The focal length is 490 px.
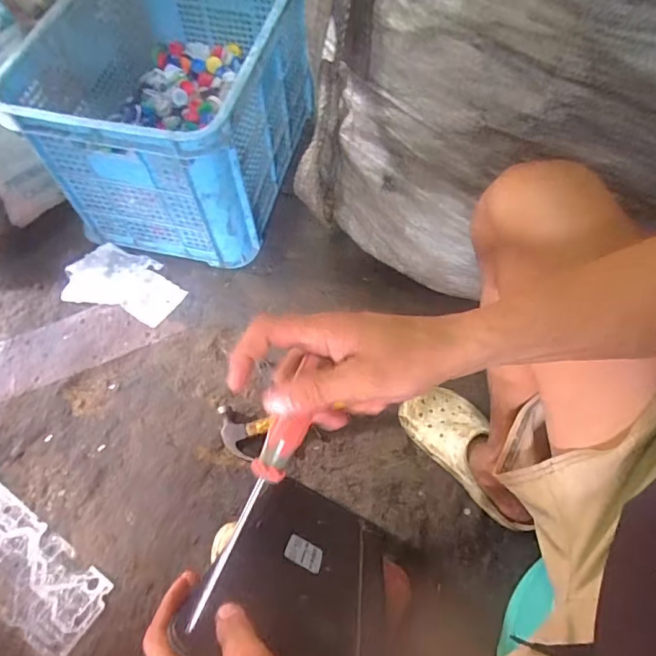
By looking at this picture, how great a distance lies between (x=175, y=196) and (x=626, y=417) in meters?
0.694

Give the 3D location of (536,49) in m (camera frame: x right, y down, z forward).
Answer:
(0.186, -0.247, 0.437)

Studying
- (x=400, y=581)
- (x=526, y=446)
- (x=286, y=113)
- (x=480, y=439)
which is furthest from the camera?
(x=286, y=113)

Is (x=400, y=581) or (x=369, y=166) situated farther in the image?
(x=369, y=166)

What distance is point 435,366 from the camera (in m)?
0.300

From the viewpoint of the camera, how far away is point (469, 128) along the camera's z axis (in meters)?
0.545

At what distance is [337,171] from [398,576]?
63.3cm

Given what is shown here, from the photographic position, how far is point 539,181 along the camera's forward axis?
0.398m

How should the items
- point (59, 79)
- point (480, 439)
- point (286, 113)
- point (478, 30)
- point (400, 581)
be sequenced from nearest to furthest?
point (478, 30), point (400, 581), point (480, 439), point (59, 79), point (286, 113)

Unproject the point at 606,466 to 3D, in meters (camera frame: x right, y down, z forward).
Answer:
(0.243, 0.121, 0.411)

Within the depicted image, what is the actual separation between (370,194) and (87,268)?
53.7cm

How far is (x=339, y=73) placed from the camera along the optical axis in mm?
699

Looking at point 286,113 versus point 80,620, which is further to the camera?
point 286,113

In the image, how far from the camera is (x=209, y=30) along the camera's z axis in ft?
3.347

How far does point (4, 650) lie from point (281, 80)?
951 mm

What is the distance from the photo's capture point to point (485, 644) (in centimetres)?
63.3

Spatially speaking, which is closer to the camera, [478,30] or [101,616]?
[478,30]

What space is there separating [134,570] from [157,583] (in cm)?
3.7

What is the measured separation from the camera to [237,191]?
80.9cm

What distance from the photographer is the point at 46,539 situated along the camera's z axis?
701 mm

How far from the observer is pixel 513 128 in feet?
1.680

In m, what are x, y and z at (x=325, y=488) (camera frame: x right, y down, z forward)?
(-0.003, 0.243, 0.728)

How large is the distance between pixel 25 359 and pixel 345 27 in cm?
71.0
